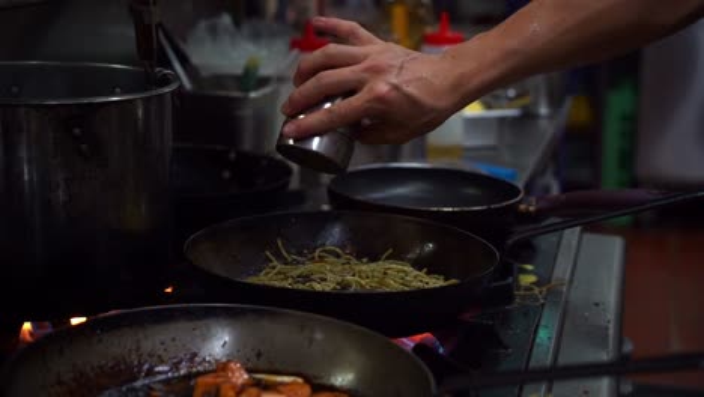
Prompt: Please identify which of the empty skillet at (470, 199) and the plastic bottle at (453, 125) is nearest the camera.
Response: Looks like the empty skillet.

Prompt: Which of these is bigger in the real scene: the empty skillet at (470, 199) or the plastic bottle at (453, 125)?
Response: Larger one: the empty skillet.

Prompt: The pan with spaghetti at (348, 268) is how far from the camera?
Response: Somewhere near 1.48 metres.

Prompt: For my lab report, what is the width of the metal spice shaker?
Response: Somewhere near 0.07 metres.

